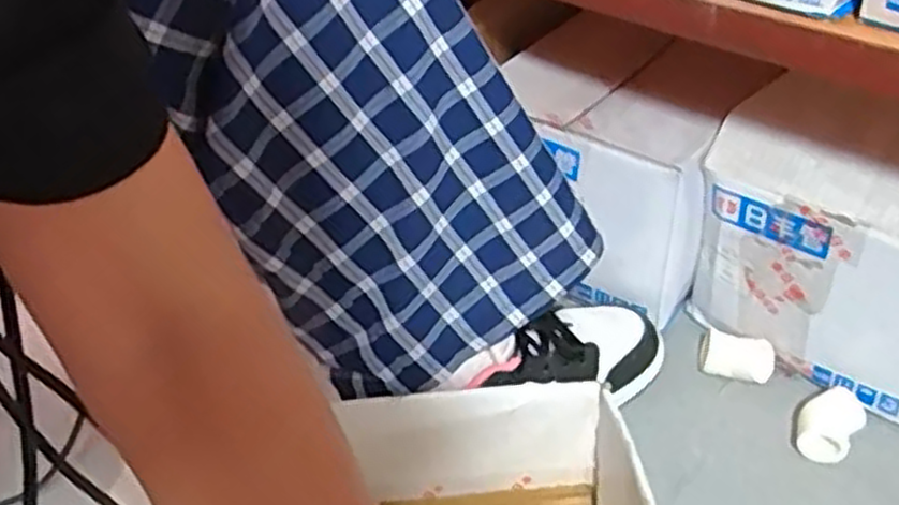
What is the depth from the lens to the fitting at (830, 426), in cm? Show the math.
Opposite edges: (830, 388), (830, 465)
Real size parallel to the image plane ~ 5.8 cm
Size in the image = 465 - 388 = 77 px
Focal length ~ 830 px
Distance = focal length * real size / size in the image = 830 * 5.8 / 77 = 62.5 cm
